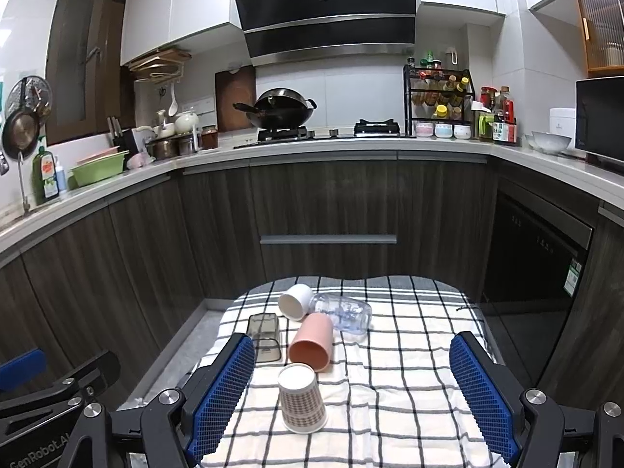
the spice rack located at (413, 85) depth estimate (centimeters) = 128
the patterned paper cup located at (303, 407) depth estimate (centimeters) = 37
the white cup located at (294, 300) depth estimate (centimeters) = 63
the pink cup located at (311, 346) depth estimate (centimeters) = 51
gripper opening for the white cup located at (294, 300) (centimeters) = 7
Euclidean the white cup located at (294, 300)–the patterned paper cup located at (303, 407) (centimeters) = 29
